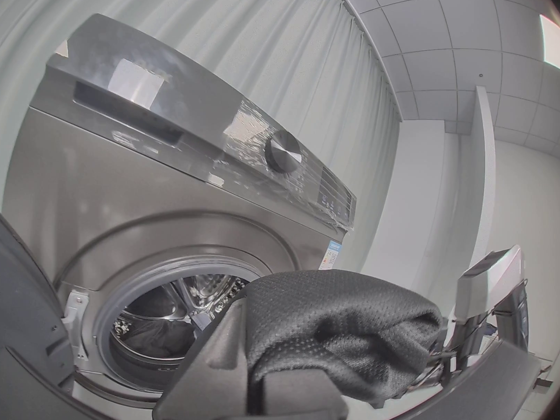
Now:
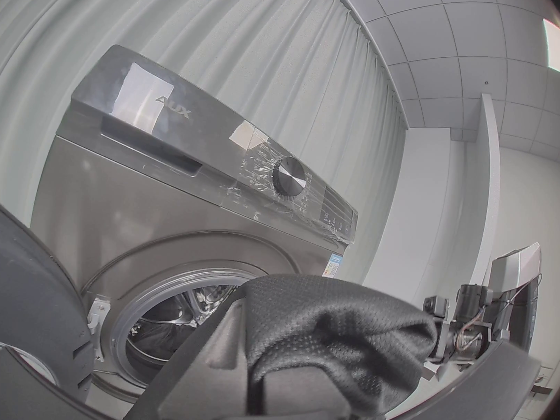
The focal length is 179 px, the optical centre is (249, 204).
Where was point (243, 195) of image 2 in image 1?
[233, 170]
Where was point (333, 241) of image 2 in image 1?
[332, 226]
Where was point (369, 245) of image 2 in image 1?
[364, 236]
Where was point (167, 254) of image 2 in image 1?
[148, 238]
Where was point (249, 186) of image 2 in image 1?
[239, 159]
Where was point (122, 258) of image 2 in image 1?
[98, 242]
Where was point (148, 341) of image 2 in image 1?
[138, 338]
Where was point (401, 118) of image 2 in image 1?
[395, 110]
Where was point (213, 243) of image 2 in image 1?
[200, 225]
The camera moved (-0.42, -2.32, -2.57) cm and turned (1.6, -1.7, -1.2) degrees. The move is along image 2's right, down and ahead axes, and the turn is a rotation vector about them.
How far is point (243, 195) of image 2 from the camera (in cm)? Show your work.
In image 1: (233, 170)
Lens distortion: small
With the camera's turn undone = (233, 170) rotated by (-1.6, 1.7, 1.2) degrees = (239, 175)
Shift in y = 175 - 195 = -20 px
Pixels from centre = 175 - 204 = -29 px
Depth = (focal length × move down - pixels from centre × move ahead) / shift = (179 × (-2.32) - (-29) × (-2.57)) / (-20) = (-415.28 - 74.53) / (-20) = -489.81 / (-20) = 24.5 cm
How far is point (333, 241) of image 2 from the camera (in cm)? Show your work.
In image 1: (332, 226)
Lens distortion: too large to triangulate
Estimated depth ≈ 38.3 cm
